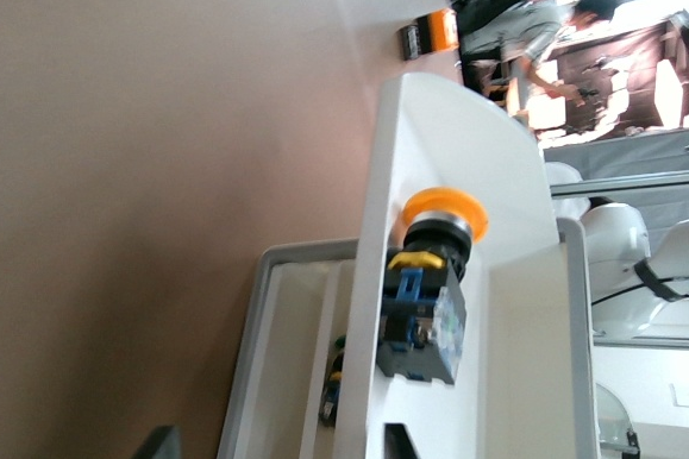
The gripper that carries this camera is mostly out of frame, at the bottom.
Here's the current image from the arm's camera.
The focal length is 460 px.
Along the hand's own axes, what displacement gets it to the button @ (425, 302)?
The hand-frame displacement from the fingertips to the button @ (425, 302) is 5.9 centimeters to the right, 4.4 centimeters up and 4.0 centimeters forward.
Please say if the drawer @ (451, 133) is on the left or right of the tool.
Easy: right.
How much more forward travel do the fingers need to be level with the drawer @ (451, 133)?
Something like 13.8 centimeters.
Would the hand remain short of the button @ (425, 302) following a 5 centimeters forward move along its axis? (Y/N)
N
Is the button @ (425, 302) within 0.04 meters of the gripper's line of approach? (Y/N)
N
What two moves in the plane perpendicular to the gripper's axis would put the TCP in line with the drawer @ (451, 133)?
It's 9.8 centimeters to the right and 13.6 centimeters up in the gripper's frame.
